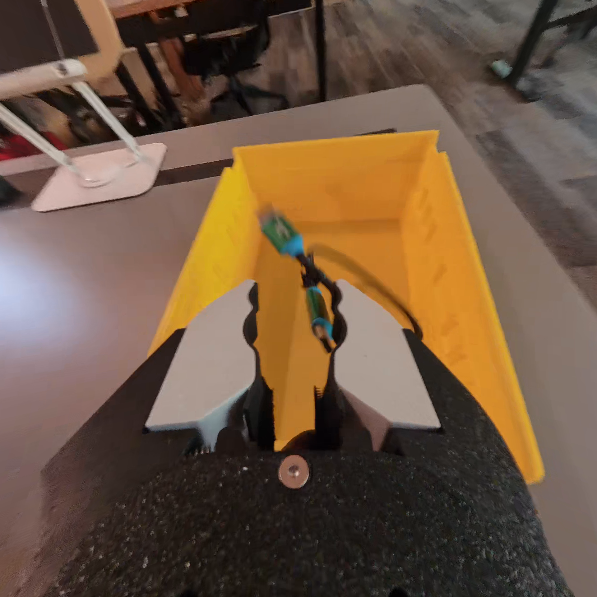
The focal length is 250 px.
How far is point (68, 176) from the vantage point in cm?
49.5

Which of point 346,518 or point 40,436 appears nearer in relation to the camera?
point 346,518

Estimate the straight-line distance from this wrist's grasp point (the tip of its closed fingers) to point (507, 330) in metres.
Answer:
0.228

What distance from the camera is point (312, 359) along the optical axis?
251 millimetres

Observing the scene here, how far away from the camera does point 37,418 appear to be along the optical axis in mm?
258

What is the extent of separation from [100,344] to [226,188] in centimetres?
23.3

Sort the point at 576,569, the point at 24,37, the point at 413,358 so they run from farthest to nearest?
the point at 24,37
the point at 576,569
the point at 413,358

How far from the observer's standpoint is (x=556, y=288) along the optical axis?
0.837 feet

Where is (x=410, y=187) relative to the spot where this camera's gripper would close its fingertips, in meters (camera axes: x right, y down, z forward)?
(0.130, -0.120, 0.144)

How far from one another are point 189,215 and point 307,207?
7.71 inches

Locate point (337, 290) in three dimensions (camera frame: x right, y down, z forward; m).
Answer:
(0.019, -0.004, 0.120)

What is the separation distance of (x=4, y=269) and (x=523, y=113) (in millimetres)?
2442

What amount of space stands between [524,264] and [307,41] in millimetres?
3581

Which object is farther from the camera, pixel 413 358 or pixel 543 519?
pixel 543 519

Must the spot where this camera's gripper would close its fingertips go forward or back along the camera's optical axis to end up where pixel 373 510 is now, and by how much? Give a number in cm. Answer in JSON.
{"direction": "back", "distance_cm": 10.0}

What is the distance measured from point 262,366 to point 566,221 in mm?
1577

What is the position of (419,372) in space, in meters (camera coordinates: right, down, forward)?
(0.037, 0.023, 0.077)

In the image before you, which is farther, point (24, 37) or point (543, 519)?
point (24, 37)

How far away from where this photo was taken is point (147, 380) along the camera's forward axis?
0.239 feet

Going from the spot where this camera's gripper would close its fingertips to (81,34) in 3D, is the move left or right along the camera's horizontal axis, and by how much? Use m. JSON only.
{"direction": "left", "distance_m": 0.263}

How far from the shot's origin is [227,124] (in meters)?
0.525

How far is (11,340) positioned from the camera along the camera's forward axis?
31.3cm

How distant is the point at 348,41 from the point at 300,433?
3.542 meters

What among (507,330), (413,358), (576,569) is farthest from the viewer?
(507,330)

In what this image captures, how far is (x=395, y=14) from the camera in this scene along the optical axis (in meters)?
2.681

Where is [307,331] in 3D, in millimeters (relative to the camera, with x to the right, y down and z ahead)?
(10, 35, 267)

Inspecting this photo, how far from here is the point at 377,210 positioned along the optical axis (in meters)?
0.319
